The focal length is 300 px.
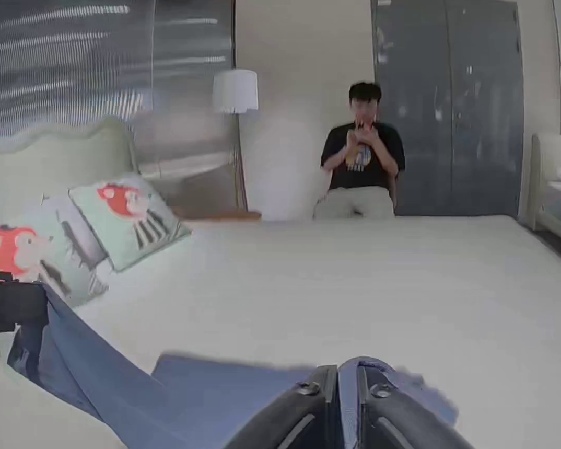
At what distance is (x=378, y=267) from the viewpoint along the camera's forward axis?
0.777 metres

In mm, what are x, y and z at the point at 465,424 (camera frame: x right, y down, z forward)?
(228, 268, 277)

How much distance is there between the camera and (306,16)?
2496 millimetres

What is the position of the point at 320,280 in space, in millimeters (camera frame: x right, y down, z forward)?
(103, 146, 758)

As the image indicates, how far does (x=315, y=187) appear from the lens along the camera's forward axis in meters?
2.907

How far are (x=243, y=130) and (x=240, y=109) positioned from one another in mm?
747

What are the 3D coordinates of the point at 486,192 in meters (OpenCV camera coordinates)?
(1.945, -0.339, 2.368)

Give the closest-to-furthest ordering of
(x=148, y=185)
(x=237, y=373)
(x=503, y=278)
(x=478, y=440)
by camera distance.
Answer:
1. (x=478, y=440)
2. (x=237, y=373)
3. (x=503, y=278)
4. (x=148, y=185)

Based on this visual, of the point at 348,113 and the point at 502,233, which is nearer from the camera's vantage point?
the point at 502,233

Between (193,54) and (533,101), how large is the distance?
309.6 cm

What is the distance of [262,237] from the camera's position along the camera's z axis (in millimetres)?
1180

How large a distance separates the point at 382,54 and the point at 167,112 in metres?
1.923

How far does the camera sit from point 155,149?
6.292ft

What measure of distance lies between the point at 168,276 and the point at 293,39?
261.4cm

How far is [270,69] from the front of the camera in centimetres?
274.5

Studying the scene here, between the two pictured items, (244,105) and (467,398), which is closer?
(467,398)

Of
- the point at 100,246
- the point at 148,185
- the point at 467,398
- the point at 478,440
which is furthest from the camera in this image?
the point at 148,185

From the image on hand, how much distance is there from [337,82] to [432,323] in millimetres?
2585

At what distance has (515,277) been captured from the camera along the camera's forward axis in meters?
0.590

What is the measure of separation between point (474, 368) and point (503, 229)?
2.648 ft

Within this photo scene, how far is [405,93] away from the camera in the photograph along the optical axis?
2399mm

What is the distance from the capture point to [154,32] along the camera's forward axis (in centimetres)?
177.0

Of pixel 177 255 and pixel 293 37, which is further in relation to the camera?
pixel 293 37
